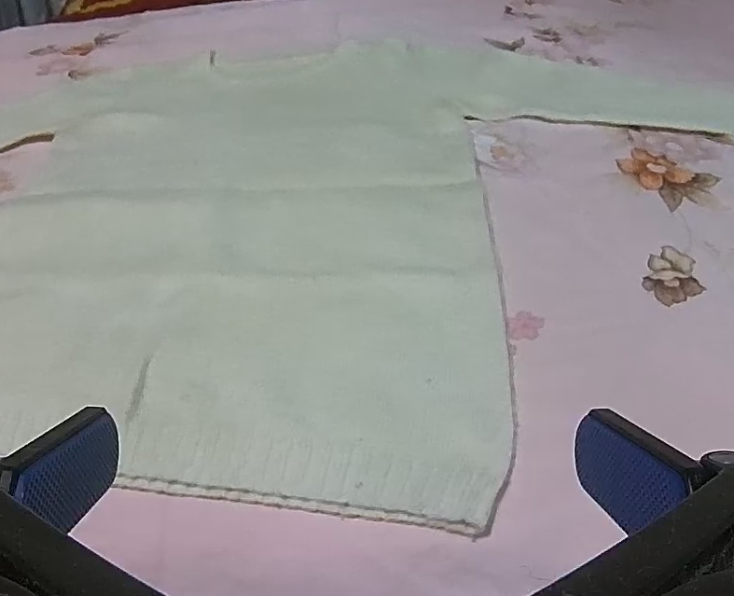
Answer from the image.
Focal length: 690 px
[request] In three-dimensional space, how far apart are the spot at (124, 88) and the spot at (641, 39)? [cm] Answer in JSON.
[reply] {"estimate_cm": 55.1}
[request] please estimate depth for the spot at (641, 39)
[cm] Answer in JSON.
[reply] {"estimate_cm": 67.6}
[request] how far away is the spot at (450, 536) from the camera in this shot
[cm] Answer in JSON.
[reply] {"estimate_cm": 26.9}
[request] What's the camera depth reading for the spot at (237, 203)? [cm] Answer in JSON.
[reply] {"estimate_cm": 46.6}
